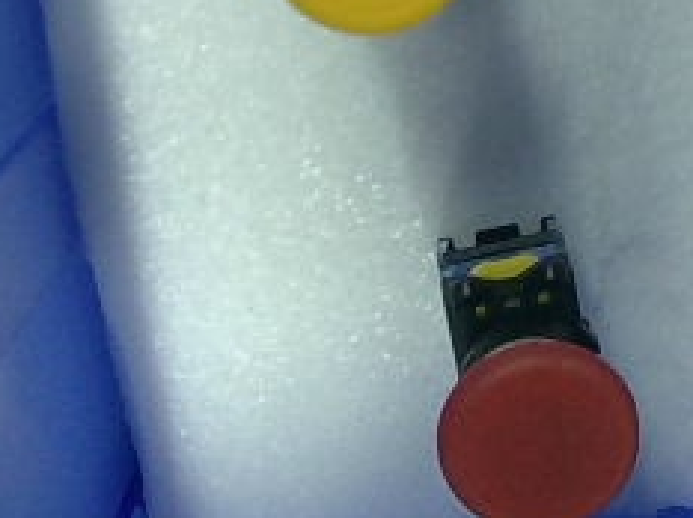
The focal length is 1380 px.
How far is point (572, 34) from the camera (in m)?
0.319
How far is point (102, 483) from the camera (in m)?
0.326
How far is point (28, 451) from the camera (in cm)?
28.2
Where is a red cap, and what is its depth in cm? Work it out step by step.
Pixel: (542, 418)
Endpoints: (438, 436), (637, 436)
Apparent size = 637 − 438 = 199 px
Real size ≈ 3.7 cm
Depth = focal length × real size / apparent size = 1380 × 3.7 / 199 = 25.7 cm
